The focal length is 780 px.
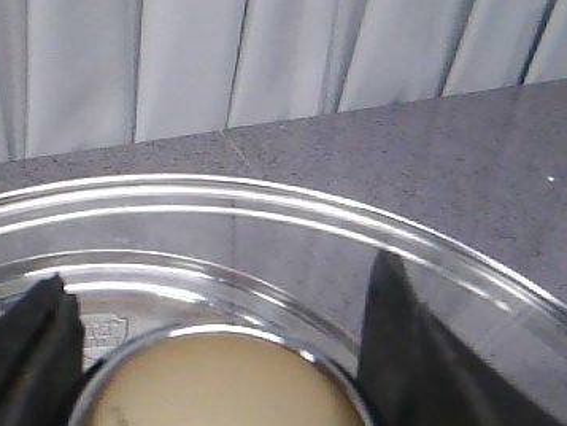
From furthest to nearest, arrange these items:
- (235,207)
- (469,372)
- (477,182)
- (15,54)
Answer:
1. (477,182)
2. (15,54)
3. (235,207)
4. (469,372)

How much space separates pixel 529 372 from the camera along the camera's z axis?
18.8 cm

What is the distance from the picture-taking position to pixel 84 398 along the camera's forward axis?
0.100m

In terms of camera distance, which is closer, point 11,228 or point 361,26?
point 11,228

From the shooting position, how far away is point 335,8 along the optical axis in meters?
0.716

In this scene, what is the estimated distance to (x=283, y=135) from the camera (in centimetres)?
73.6

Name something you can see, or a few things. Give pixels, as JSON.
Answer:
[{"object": "glass lid", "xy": [205, 202]}]

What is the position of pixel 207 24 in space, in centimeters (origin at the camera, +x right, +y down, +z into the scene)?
(-6.4, -15.9, 64.8)

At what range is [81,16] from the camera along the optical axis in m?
0.591

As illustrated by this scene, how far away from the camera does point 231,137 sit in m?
0.718

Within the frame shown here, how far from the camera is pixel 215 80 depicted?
690 mm

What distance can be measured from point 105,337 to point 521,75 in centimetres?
80.5

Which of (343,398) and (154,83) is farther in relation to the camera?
(154,83)

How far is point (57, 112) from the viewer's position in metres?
0.630

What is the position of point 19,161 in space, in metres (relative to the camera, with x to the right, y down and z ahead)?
(-0.217, -0.042, 0.630)

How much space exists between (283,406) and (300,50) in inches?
25.50

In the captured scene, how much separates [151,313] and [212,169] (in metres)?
0.471

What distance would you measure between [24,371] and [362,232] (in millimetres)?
133
